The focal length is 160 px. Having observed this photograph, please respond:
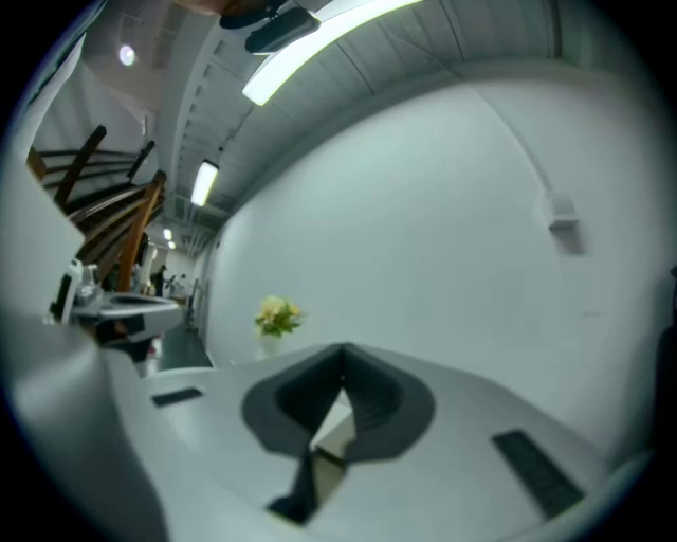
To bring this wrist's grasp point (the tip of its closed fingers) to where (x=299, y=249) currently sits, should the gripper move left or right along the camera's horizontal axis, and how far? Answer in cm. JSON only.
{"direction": "left", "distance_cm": 20.5}

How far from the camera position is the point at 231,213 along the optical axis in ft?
7.87

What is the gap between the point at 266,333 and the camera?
388 millimetres

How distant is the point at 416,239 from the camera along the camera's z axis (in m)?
0.43

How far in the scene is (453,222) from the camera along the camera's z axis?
37.3 centimetres

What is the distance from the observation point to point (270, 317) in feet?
1.30

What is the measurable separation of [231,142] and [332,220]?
1808 mm

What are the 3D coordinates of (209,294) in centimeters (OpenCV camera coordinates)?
(-206.6, 46.4, 204.4)

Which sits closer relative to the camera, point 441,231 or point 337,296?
point 441,231

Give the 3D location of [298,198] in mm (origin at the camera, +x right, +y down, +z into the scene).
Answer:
(-273, -422, 941)

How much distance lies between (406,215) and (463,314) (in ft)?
1.07

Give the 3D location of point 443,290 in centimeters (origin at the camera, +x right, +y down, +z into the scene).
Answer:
(25.4, 6.3, 35.4)

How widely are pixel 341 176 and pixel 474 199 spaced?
59.6cm

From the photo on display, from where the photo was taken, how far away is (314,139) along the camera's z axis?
110.6cm

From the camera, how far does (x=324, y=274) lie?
628 mm

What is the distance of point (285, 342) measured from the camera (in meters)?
0.68

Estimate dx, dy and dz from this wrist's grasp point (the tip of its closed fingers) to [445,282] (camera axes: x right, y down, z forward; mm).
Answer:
(267, -11, 249)

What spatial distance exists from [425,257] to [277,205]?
1.10 m

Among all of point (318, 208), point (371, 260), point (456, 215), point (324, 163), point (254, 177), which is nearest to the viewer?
point (456, 215)

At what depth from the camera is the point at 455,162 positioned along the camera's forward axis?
1.290 ft

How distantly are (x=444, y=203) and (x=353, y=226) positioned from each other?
32.3 centimetres

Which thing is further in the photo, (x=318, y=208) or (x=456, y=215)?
(x=318, y=208)

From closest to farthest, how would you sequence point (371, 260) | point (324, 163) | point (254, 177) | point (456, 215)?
1. point (456, 215)
2. point (371, 260)
3. point (324, 163)
4. point (254, 177)

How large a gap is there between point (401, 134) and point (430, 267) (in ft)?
1.98

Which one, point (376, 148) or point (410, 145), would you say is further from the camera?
point (376, 148)

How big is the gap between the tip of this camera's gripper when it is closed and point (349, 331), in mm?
423

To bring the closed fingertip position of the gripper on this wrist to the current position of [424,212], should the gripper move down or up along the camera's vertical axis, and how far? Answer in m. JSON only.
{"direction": "up", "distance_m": 0.212}
